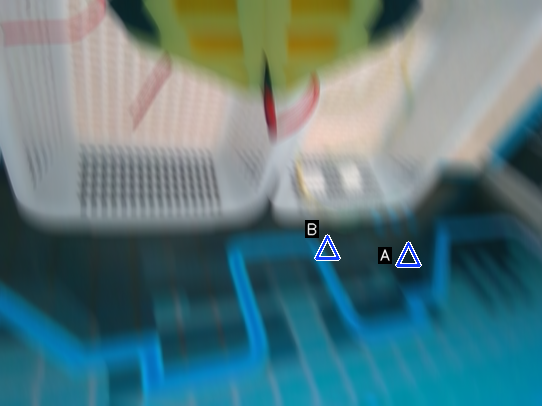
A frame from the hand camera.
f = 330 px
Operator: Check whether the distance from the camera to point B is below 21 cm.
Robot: No.
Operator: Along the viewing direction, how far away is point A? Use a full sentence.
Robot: The depth at point A is 49.3 cm.
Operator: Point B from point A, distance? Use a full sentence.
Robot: The distance from point B to point A is 13.5 cm.
